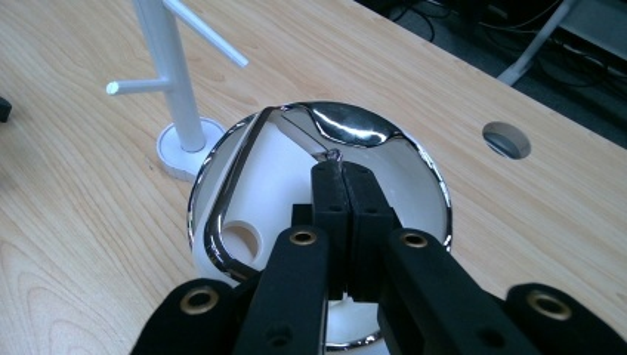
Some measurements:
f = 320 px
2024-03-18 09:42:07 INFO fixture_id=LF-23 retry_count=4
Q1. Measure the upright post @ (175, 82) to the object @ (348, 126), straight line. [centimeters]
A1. 12.3 cm

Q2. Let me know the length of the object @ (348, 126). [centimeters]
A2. 4.3 cm

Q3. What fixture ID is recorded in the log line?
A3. The fixture ID recorded is LF-23.

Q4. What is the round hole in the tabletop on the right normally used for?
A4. It is normally used to pass cables through the desk.

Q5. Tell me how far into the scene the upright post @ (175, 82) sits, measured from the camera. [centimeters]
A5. 20.5 cm

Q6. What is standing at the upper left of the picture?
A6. A white stand with pegs

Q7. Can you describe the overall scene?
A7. A black gripper reaches over a light wood-grain desk toward a round, shiny object with a chrome-like rim. A white stand with pegs is behind it on the left. Dark cables and part of a metal leg can be seen beyond the desk at the upper right.

